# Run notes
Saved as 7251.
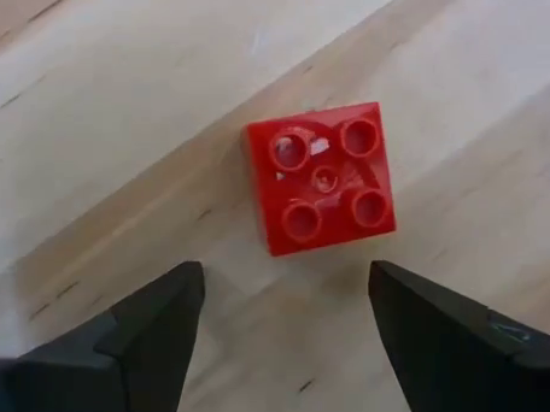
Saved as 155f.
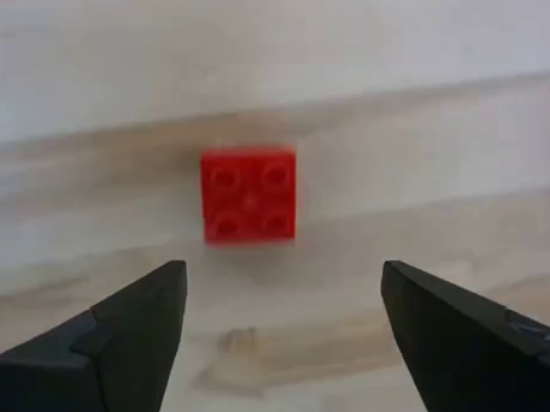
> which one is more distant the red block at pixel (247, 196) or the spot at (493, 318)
The red block at pixel (247, 196).
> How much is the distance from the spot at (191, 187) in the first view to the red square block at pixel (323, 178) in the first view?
About 4 cm.
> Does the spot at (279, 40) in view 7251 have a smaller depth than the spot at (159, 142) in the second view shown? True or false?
True.
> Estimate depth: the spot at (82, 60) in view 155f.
About 13 cm.
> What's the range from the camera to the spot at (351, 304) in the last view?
About 18 cm.
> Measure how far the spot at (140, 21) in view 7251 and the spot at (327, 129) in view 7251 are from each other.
About 6 cm.
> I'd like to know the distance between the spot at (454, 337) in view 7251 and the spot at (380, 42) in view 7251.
About 8 cm.
